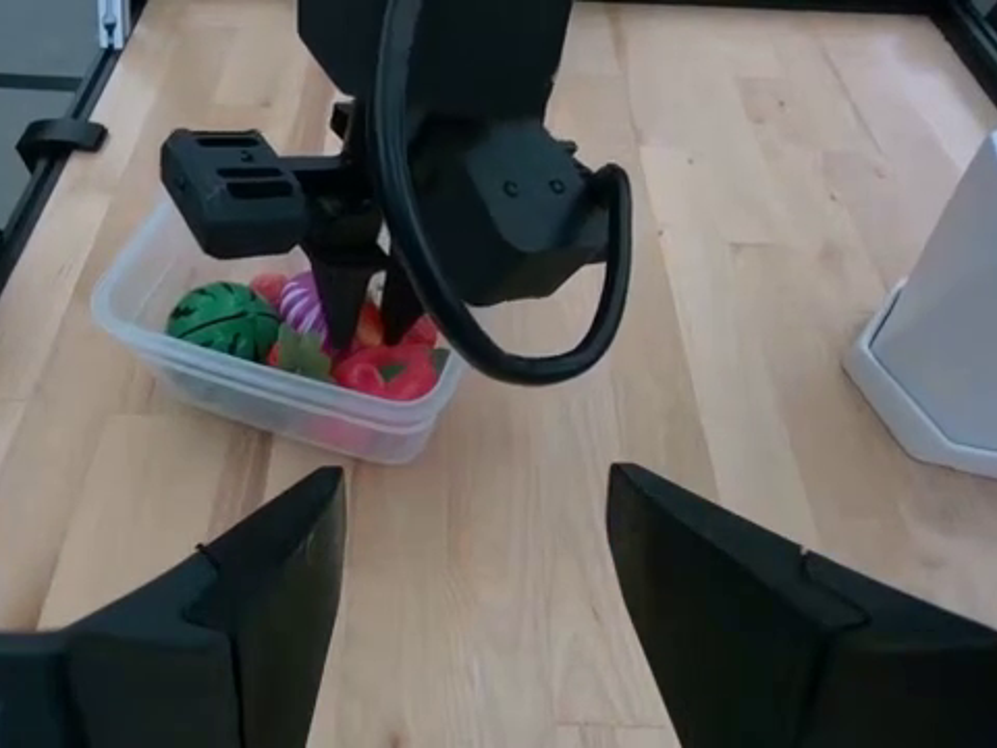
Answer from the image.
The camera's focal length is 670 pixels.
How far away from the fingertips is the container at (376, 429)?

176 millimeters

Please say if the watermelon ball at (225, 318) is on the left or right of the tool.

left

What's the along-axis gap between the gripper tips and the watermelon ball at (225, 318)?

217 millimeters

